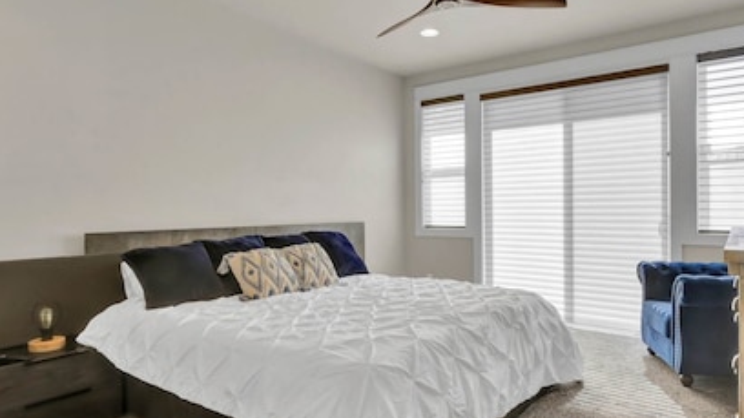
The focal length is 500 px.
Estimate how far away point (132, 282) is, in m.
2.980
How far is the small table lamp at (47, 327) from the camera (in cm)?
271.4
